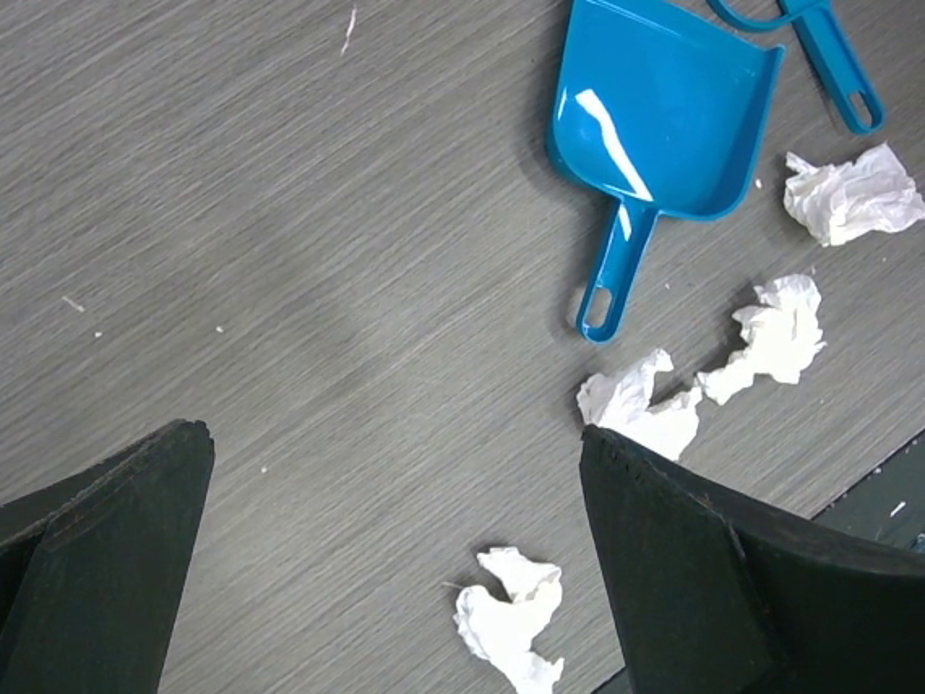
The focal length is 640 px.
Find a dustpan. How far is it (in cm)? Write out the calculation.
Position in the image: (661, 94)
Edges: (598, 340), (682, 9)
Size in pixels = √((682 − 598)² + (340 − 9)²) = 341 px
Actual size ≈ 18.3 cm
Distance = focal length × actual size / size in pixels = 640 × 18.3 / 341 = 34.3 cm
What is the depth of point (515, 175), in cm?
33.1
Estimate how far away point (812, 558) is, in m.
0.07
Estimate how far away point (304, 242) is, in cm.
31.4
